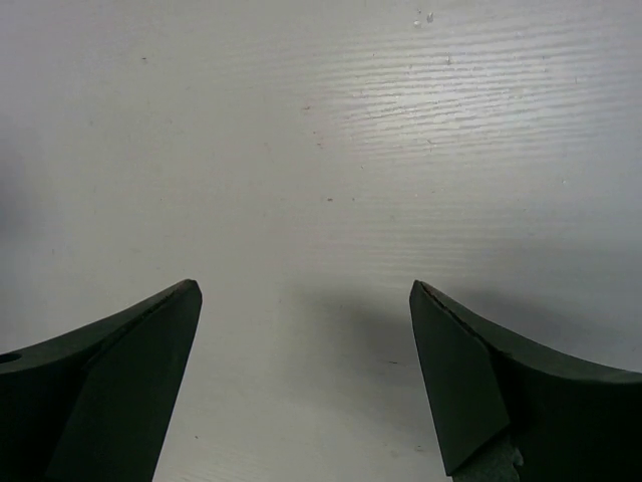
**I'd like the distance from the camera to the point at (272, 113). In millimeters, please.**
Depth: 226 mm.

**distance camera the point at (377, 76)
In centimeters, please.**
Maybe 19.7 cm.

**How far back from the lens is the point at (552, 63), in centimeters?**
It's 16.6 cm away.

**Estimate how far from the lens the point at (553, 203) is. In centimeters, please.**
17.3 cm from the camera.

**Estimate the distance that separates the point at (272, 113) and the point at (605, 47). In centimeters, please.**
Estimated: 15.9 cm.

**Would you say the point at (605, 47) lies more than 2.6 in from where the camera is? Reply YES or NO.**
YES

